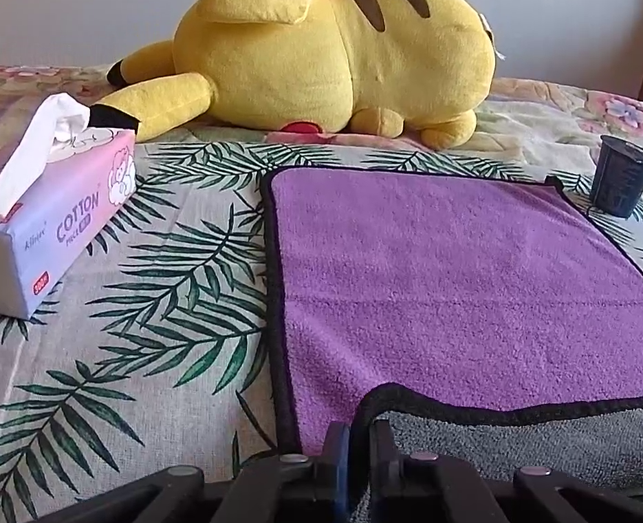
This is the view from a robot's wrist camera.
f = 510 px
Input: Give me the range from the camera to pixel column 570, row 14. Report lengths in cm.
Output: 141.4
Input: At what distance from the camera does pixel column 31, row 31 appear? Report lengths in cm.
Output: 130.5
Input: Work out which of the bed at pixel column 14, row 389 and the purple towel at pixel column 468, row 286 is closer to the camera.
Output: bed
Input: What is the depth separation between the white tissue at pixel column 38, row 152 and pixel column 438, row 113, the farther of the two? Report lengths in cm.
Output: 32.9
